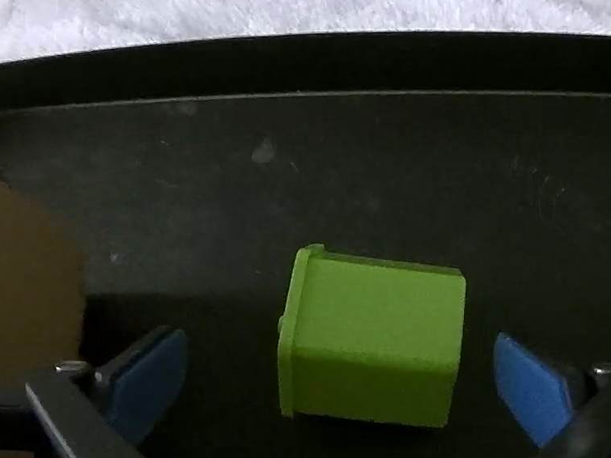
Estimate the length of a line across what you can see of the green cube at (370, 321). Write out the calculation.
Actual span ≈ 4.3 cm
Endpoints: (363, 421), (376, 259)
Span in pixels = √((376 − 363)² + (421 − 259)²) = 163 px
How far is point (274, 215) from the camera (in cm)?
21.4
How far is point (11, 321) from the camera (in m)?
0.141
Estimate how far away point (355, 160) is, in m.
0.223
